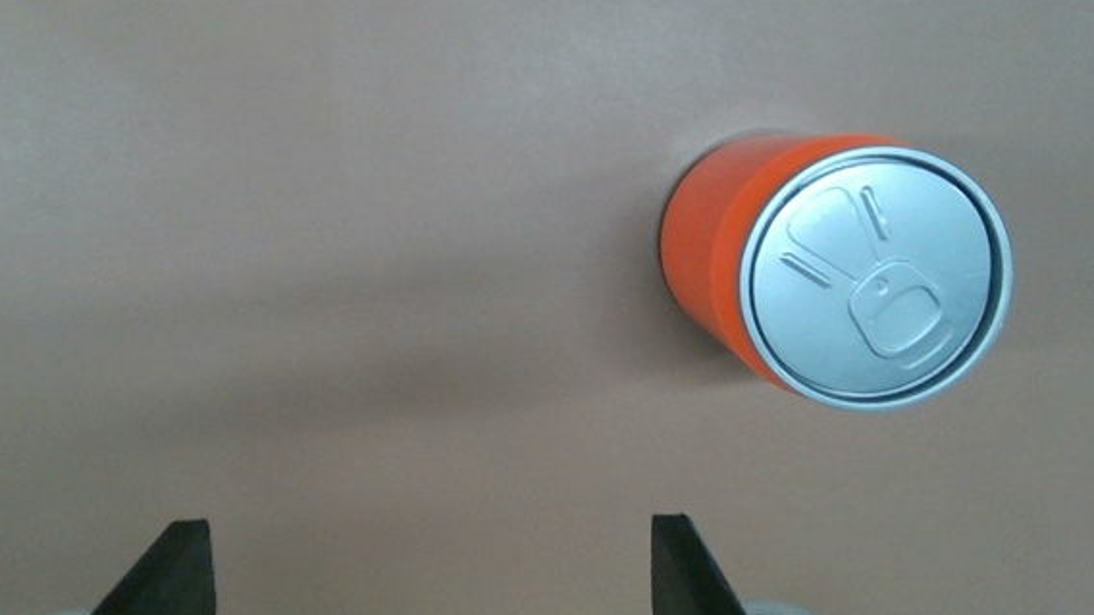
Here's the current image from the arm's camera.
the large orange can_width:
9 in.
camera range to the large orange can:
18 in.
